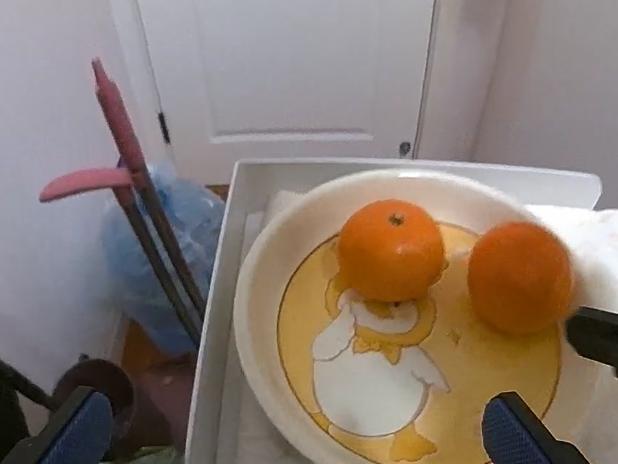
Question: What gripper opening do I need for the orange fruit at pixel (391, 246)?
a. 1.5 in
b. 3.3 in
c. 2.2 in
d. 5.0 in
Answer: c

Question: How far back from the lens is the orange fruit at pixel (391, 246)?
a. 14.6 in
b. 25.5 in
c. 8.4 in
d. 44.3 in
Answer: c

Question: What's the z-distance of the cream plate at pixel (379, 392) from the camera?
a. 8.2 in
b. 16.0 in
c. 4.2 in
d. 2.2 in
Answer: a

